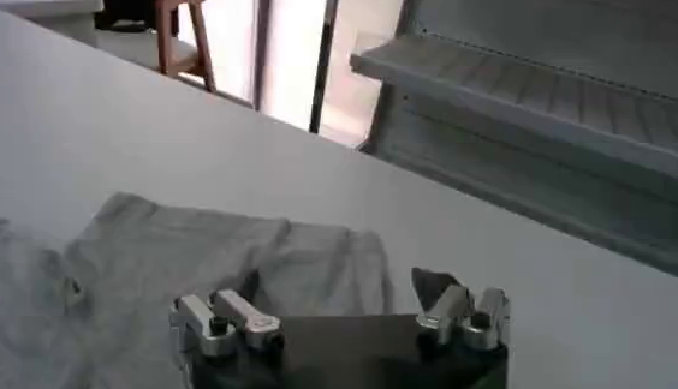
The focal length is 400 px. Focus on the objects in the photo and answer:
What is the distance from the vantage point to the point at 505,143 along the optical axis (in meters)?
1.112

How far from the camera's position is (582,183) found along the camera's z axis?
1.049 m

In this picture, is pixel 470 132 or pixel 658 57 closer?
pixel 658 57

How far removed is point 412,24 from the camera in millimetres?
910

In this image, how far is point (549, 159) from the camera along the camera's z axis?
1071mm

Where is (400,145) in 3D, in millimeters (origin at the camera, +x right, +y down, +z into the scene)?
(181, -142, 1180)

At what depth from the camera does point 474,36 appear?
878 millimetres

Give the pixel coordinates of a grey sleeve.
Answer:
(226, 252)

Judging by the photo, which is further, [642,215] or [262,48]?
[262,48]

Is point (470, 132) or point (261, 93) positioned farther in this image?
point (261, 93)

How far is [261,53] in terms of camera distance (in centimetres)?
178.5

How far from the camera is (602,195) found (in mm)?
1039

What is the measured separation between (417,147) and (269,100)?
968 millimetres

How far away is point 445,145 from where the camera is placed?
3.788ft

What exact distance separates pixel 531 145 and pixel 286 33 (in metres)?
1.080

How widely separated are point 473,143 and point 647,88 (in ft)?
1.392

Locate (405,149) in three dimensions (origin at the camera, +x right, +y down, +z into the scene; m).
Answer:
(0.195, -0.132, 1.179)

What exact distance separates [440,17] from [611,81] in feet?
1.216
